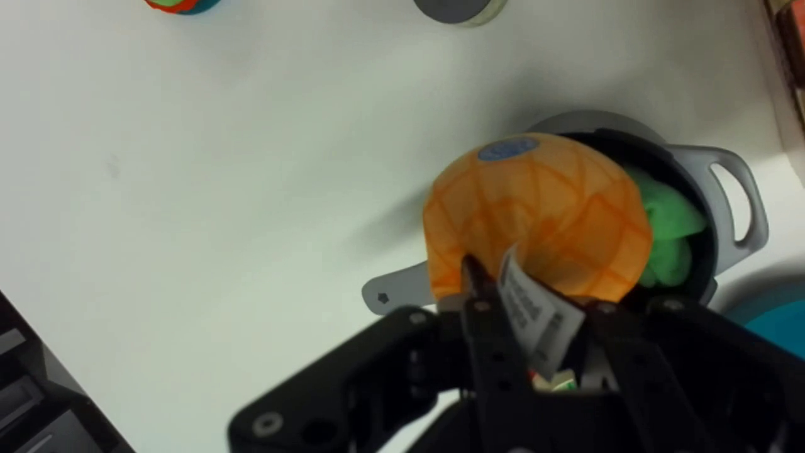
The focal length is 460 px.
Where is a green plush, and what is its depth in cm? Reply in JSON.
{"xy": [677, 221], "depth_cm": 20.3}
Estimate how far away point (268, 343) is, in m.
0.417
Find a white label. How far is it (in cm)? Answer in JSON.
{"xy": [546, 318], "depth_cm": 12.2}
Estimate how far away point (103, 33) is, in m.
0.348
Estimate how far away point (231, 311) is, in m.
0.417
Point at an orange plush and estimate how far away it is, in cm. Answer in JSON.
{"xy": [532, 192], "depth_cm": 16.0}
